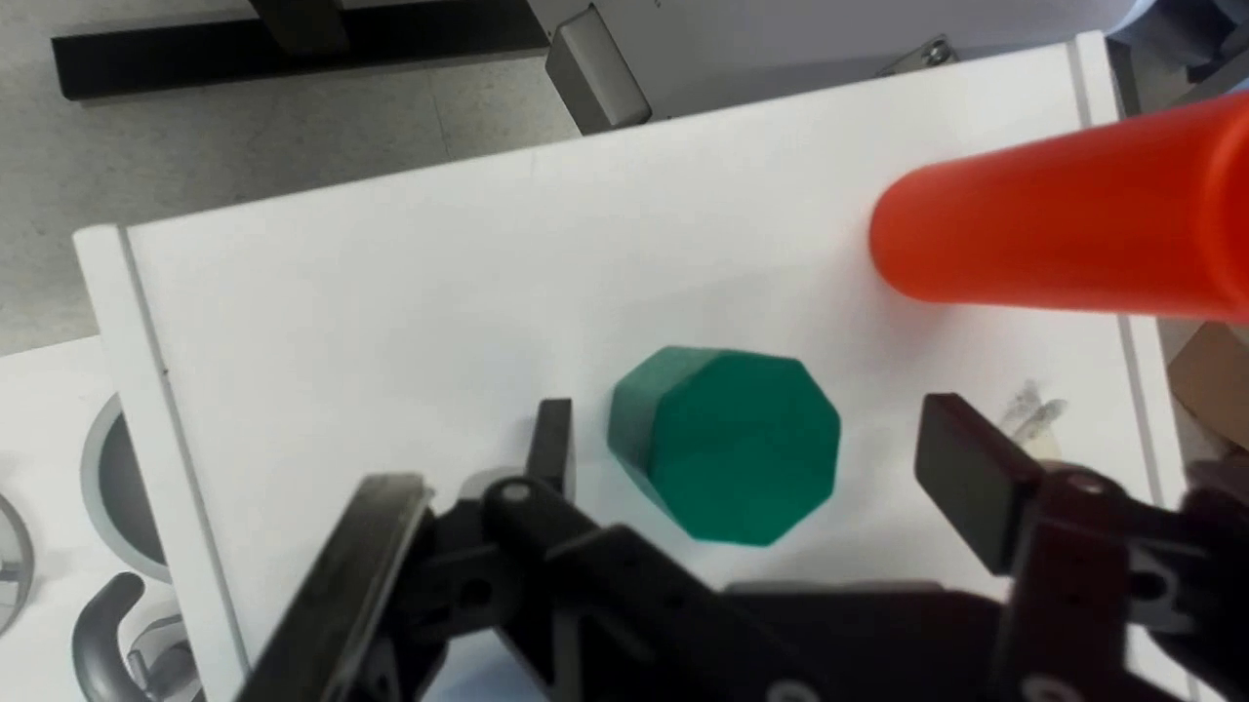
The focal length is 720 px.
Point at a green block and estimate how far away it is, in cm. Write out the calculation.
Location: (742, 443)
Edges: (607, 432), (836, 459)
Apparent size = √((836 - 607)² + (459 - 432)²) = 231 px
Actual size ≈ 5.2 cm
Distance from the camera = focal length × actual size / apparent size = 720 × 5.2 / 231 = 16.2 cm
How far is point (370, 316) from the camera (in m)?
0.165
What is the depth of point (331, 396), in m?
0.163
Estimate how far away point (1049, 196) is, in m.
0.132
